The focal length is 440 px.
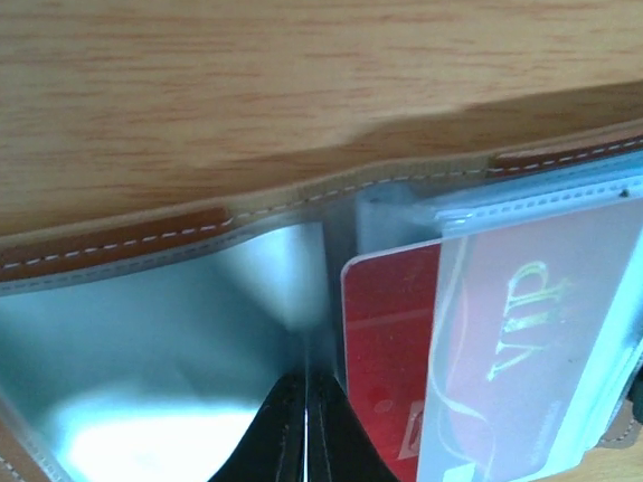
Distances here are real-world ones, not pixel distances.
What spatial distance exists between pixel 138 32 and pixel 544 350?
9.7cm

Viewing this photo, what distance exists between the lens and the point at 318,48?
0.209 feet

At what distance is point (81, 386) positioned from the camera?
3.16 inches

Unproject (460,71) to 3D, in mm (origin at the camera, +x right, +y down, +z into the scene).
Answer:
(22, -27, 70)

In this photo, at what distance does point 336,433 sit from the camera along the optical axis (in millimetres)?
68

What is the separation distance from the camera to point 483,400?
99 millimetres

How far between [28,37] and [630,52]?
92 mm

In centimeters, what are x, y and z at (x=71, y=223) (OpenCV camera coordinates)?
(-4.0, -0.3, 6.9)

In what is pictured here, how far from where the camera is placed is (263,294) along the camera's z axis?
0.078 metres

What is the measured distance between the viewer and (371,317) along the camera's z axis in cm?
7.9

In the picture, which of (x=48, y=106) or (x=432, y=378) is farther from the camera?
(x=432, y=378)

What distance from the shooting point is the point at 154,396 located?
0.085m

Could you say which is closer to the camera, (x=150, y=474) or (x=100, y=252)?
(x=100, y=252)

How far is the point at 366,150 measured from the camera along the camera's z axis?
0.242 ft

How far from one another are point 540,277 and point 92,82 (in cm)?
8.4

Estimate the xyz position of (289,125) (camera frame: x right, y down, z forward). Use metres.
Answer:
(-0.005, -0.018, 0.069)

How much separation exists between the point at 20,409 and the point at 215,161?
0.201 feet

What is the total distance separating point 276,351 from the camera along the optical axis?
84 mm

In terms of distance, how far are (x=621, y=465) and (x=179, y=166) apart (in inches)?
7.20

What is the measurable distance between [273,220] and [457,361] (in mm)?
49
